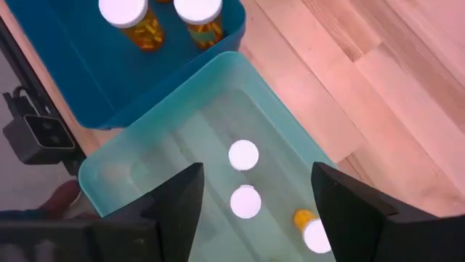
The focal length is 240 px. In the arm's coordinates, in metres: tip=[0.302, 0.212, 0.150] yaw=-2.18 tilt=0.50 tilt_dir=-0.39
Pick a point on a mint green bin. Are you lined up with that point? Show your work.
Mint green bin: pixel (145, 157)
Going straight down, the gripper lands at: (260, 165)
Offset right in the image ≈ -0.133 m
Offset up in the image ≈ 0.009 m
Image right, in the arm's axes = (cos(yaw), sin(yaw)) = (cos(-2.18), sin(-2.18)) = (-0.572, -0.820)
Image up, in the arm's axes = (-sin(yaw), cos(yaw)) = (0.820, -0.572)
Move = offset right · image right + offset up · image up = -0.133 · (-0.572, -0.820) + 0.009 · (0.820, -0.572) = (0.083, 0.104) m
Target = tip + move = (0.302, 0.212) + (0.083, 0.104) = (0.385, 0.316) m
Distance to move = √(0.083² + 0.104²) = 0.133 m
Lined up (within 0.02 m)? 0.133 ≥ 0.02, so no
